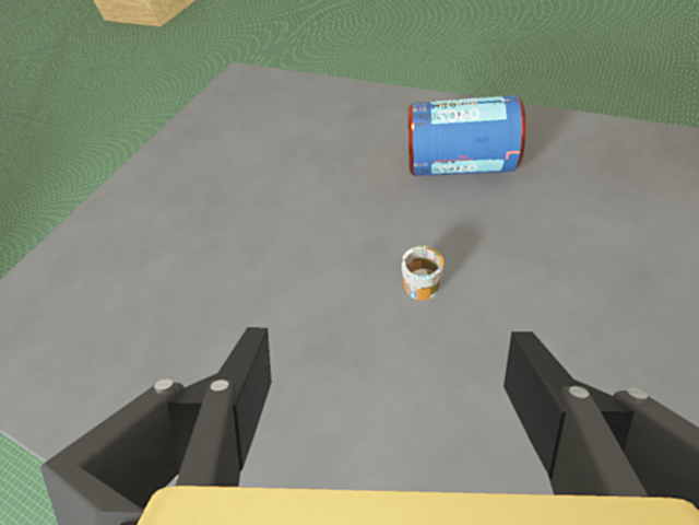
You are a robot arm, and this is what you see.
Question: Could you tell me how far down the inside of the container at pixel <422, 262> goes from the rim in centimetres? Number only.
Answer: 2.9

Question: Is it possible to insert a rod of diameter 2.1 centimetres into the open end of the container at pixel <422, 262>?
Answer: yep

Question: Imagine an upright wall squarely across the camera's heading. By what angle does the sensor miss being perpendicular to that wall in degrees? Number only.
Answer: 38

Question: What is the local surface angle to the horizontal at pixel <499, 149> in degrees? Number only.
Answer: 73

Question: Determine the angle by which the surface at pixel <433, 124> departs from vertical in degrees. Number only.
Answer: 60

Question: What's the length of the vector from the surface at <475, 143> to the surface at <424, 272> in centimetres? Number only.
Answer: 13.5

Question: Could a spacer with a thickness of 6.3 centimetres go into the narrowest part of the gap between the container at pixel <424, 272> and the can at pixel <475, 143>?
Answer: yep

